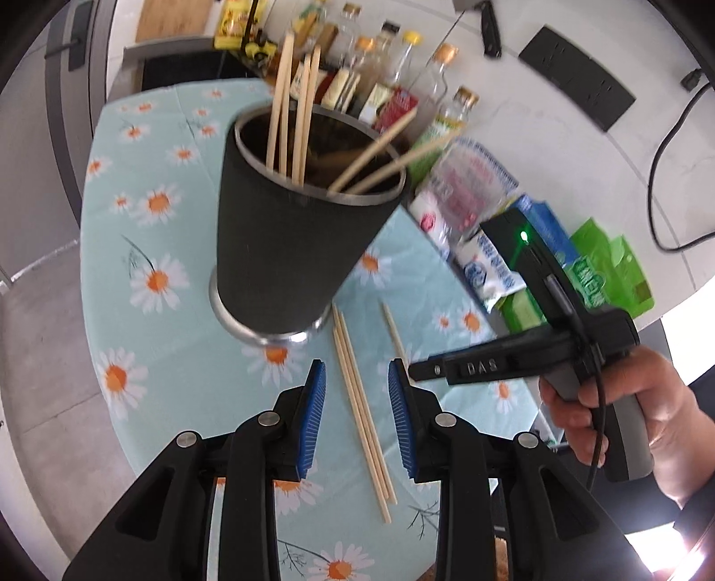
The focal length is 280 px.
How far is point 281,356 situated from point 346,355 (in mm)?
61

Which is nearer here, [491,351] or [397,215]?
[491,351]

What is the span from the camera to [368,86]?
0.38 meters

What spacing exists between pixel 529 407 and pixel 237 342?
15.30 inches

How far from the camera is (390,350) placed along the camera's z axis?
0.28 metres

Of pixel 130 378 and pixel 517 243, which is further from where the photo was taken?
pixel 130 378

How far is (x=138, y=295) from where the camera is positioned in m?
0.19

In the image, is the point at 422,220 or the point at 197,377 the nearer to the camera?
the point at 197,377

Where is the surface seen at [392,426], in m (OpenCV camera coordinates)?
(0.031, 0.118, 0.237)

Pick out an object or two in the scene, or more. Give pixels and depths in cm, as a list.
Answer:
- black utensil holder [291,242]: 12.7 cm
- tabletop [179,357]: 18.8 cm

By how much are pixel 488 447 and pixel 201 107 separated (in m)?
0.58

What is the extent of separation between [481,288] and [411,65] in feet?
1.26

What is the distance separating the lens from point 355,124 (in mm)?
160

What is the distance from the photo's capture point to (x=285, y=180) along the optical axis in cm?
10.3

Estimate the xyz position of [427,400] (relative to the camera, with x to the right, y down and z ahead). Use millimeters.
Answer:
(23, 34, 86)

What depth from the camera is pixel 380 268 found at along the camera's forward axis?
32.5cm

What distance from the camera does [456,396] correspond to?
0.926 ft

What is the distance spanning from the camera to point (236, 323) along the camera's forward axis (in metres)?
0.21
